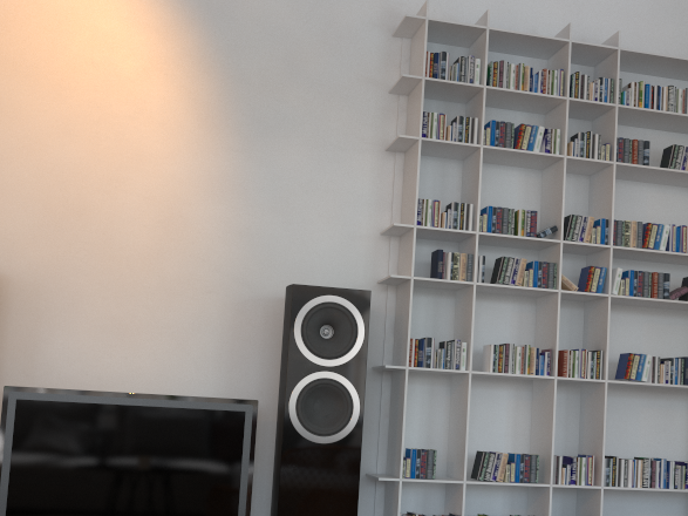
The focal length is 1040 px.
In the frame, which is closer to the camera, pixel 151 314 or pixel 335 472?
pixel 335 472

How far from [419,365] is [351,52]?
125 cm

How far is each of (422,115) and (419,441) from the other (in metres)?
1.22

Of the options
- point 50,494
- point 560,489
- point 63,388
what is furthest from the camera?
point 560,489

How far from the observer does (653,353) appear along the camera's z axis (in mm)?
4127

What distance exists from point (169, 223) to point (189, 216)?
8 cm

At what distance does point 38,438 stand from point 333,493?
38.9 inches

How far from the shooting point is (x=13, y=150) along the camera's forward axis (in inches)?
149

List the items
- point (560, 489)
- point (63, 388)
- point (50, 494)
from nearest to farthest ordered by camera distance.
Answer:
point (50, 494)
point (63, 388)
point (560, 489)

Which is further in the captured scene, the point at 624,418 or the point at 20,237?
the point at 624,418

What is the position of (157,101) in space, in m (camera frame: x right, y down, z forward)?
(-0.68, -0.57, 3.89)

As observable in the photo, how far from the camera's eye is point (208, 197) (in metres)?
3.88

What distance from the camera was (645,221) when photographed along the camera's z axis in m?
4.20

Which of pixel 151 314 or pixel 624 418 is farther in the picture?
pixel 624 418

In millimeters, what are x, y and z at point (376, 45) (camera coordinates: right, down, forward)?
(131, -823, 4076)

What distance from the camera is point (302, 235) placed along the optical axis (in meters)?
3.92

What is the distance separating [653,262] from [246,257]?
5.42 feet

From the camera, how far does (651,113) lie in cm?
404

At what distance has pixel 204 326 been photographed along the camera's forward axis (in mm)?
3814

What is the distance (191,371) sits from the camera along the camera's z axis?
378 cm

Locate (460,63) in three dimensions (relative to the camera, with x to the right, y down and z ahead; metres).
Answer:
(0.44, -0.73, 3.91)

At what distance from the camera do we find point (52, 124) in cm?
381

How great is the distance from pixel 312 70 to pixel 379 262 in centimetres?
77
